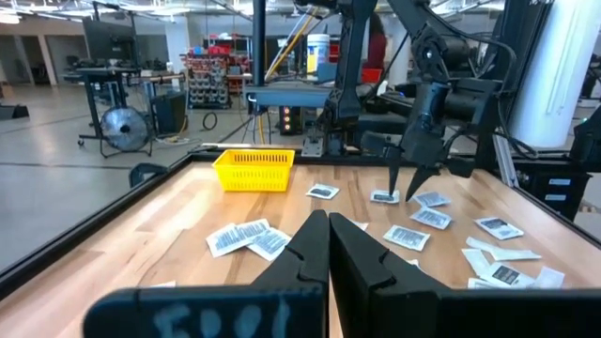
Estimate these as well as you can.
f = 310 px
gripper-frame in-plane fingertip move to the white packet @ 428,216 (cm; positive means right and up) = +19.2, -18.0
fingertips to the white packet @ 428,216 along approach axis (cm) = 34.1
